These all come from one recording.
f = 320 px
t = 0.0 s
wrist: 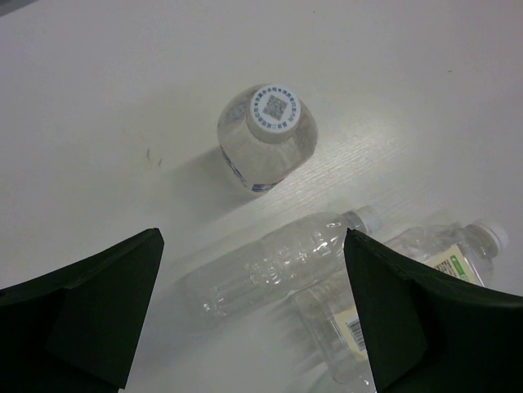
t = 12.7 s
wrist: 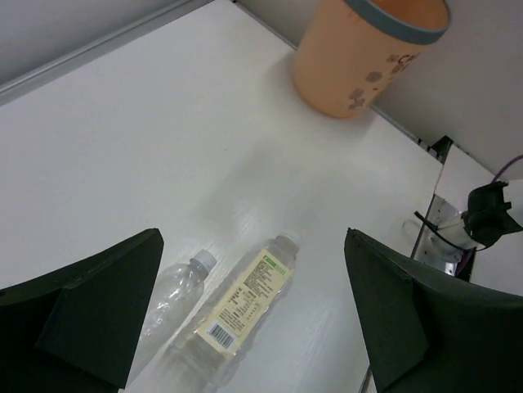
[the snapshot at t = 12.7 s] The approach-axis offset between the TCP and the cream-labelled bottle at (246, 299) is 7.9 centimeters.
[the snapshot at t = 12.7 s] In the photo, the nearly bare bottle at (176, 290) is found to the left of the gripper.
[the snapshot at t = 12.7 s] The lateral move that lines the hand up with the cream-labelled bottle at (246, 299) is 1.6 centimeters left.
